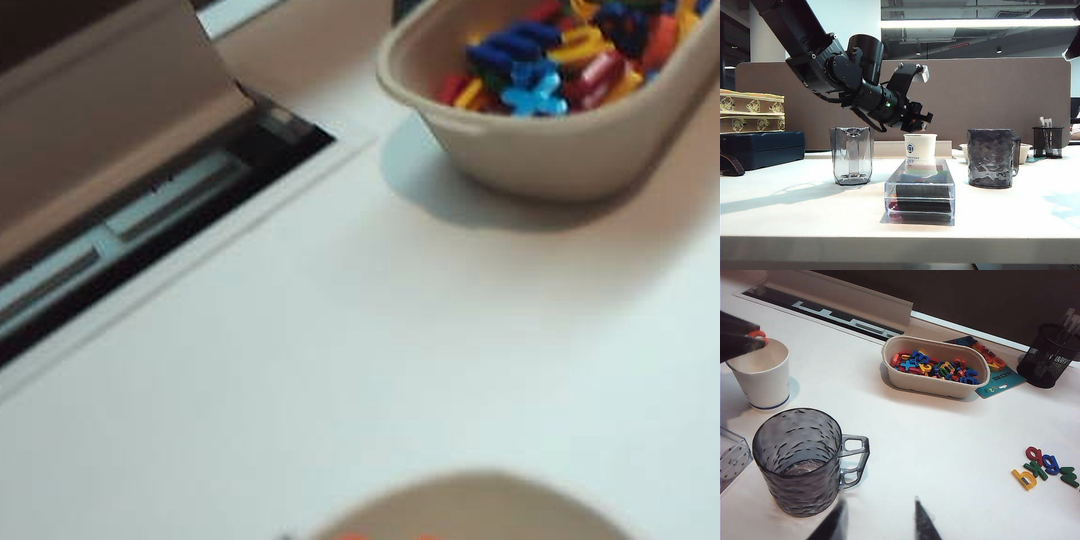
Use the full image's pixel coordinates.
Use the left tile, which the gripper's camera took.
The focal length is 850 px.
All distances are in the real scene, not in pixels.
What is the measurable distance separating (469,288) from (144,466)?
11.6 cm

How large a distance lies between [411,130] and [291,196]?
5.8 centimetres

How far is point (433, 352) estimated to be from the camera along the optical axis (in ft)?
0.882

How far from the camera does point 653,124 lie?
0.271m

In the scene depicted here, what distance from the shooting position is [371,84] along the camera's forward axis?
15.49 inches

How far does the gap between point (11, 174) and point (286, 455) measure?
0.206 meters

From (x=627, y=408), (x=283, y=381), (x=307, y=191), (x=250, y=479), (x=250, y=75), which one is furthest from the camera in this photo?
(x=250, y=75)

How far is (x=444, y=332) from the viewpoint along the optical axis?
10.78 inches

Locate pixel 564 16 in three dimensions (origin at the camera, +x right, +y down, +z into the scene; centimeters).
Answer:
(8.4, -10.6, 34.2)

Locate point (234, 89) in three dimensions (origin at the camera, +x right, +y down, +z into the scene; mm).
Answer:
(-61, -90, 428)

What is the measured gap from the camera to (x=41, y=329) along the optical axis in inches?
13.40

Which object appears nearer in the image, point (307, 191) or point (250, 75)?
point (307, 191)

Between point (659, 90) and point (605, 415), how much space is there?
0.332 feet

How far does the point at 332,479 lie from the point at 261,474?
2.3 cm

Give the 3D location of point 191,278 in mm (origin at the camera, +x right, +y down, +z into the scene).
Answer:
(-63, 3, 333)

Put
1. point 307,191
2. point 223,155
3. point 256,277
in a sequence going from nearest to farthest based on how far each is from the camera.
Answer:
point 256,277 → point 307,191 → point 223,155

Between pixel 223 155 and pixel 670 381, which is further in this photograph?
pixel 223 155

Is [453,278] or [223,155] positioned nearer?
[453,278]

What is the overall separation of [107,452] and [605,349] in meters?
0.160

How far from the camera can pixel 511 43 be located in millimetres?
323

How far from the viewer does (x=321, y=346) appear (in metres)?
0.286

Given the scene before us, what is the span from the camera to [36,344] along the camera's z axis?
0.335 m

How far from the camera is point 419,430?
250 millimetres
